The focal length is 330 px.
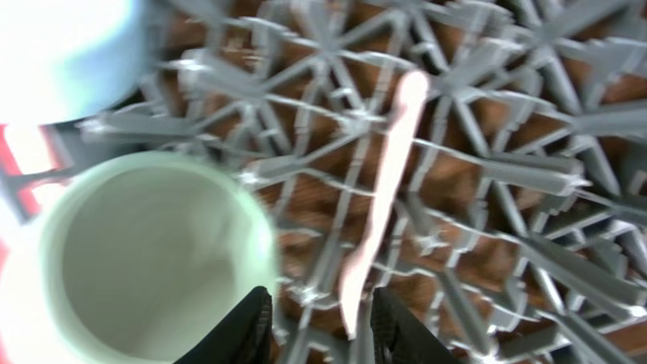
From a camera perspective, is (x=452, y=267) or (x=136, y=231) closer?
(x=136, y=231)

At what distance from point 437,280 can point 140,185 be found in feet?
0.549

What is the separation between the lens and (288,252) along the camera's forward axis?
0.226 meters

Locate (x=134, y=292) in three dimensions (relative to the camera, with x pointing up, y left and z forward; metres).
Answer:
(-0.044, 0.075, 0.129)

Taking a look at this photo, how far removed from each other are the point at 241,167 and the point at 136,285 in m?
0.099

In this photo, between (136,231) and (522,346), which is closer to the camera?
(136,231)

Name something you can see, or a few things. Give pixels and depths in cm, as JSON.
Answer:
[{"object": "white fork", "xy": [389, 183], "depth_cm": 20.5}, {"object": "grey rack", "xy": [506, 152], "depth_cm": 19.2}]

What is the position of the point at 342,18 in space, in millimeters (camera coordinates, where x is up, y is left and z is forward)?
(95, -11, 190)

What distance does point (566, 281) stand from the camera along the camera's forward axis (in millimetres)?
149

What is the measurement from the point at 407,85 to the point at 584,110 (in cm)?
9.8

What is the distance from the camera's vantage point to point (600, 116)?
16.9 cm

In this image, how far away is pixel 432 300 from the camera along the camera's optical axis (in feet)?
0.690

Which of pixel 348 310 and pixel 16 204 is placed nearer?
pixel 16 204

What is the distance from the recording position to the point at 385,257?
0.206 m

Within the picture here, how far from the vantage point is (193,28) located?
21.4cm

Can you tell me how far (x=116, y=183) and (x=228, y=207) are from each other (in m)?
0.048

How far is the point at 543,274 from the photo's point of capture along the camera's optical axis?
0.196 m

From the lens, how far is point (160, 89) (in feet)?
0.691
